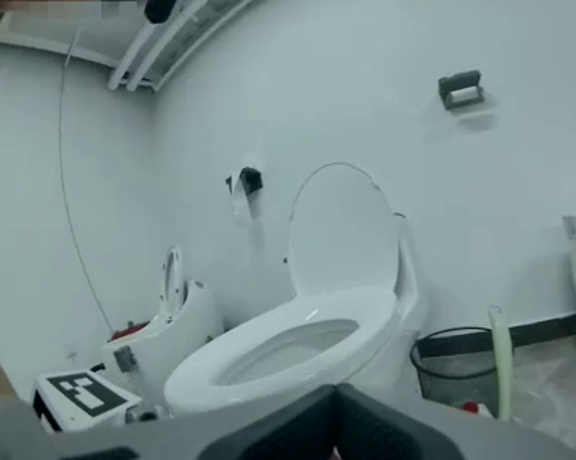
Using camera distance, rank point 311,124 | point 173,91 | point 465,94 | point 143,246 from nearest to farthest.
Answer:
point 465,94 → point 311,124 → point 143,246 → point 173,91

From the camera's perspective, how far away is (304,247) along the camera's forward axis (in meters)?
0.714

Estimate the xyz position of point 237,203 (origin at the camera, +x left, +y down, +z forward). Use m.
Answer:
(0.261, -0.140, 1.190)

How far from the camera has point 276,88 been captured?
1256mm

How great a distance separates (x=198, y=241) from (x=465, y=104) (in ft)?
5.733

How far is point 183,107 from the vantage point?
1.828 meters

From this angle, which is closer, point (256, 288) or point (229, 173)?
point (256, 288)

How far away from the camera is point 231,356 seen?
368 mm

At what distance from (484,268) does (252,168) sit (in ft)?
3.990

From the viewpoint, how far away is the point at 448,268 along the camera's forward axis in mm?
741

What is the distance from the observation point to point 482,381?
0.263 metres

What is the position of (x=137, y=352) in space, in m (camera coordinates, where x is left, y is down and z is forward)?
(0.691, 0.500, 0.844)

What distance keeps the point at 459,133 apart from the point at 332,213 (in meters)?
0.645

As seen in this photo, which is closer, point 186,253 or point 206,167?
point 206,167

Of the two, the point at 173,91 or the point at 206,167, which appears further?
the point at 173,91

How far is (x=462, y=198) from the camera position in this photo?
724 mm

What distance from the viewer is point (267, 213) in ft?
4.154

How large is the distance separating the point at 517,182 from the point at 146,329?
196.2 centimetres

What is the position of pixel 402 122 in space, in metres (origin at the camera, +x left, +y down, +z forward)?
(-0.467, -0.480, 0.864)

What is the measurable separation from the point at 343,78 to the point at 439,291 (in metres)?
1.100

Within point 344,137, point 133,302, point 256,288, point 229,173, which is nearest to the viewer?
point 344,137

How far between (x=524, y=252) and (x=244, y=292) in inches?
57.40

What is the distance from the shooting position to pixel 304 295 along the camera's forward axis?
0.657m
